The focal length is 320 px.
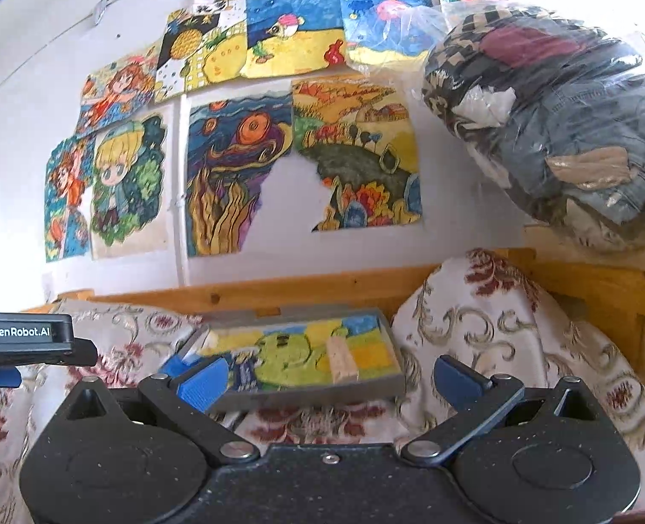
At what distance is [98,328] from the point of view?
18.30 inches

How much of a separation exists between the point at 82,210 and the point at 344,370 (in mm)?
828

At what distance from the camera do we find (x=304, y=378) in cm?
44.4

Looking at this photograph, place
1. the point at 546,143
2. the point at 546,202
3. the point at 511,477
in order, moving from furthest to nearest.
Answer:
the point at 546,202, the point at 546,143, the point at 511,477

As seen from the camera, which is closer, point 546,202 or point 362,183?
point 546,202

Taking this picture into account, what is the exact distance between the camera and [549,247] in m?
0.507

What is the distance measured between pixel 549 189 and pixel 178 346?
64.7 cm

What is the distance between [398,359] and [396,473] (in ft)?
1.273

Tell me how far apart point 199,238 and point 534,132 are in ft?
2.228

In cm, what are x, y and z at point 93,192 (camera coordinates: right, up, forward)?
(-63.8, 20.4, 70.4)

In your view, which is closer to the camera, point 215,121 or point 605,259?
point 605,259

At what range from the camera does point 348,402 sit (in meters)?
0.369

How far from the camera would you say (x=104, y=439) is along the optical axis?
1.88 inches

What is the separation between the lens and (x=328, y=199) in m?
0.677

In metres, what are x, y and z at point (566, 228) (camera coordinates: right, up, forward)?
(0.376, 0.058, 0.385)

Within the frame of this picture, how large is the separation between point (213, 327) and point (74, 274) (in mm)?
519

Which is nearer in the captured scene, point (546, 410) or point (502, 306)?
point (546, 410)

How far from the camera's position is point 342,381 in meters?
0.371

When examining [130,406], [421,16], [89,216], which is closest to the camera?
[130,406]

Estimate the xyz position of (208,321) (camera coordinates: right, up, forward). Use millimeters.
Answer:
(-236, -120, 621)

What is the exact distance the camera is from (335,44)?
25.22 inches

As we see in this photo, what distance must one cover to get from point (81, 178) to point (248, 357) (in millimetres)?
736

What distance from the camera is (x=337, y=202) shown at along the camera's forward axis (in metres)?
0.676
